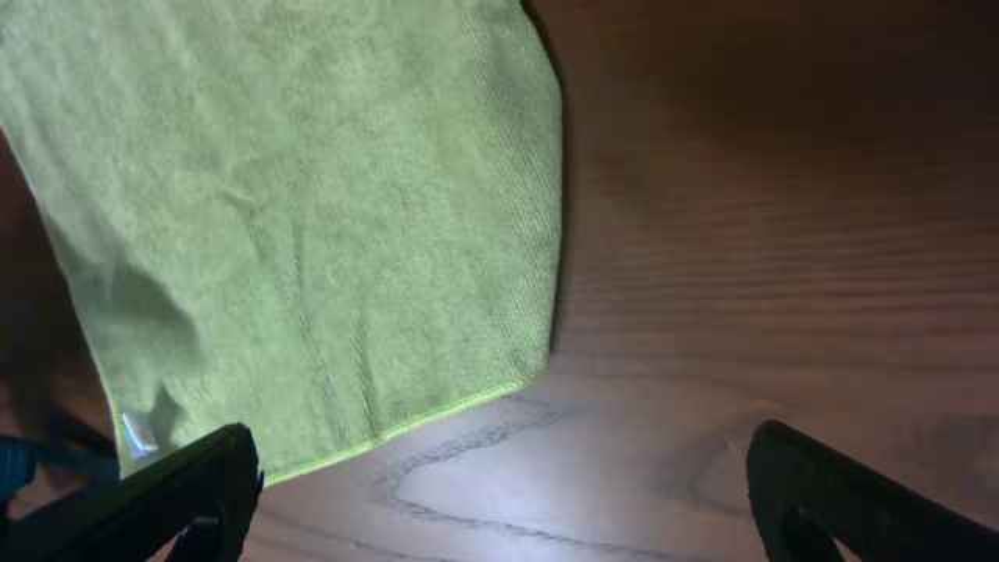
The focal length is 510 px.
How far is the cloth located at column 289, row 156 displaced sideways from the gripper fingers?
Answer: It's 10.2 cm left.
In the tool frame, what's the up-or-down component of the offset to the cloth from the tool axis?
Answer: That's 2.3 cm up, gripper frame.
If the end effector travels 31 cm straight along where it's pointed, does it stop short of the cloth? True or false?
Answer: false
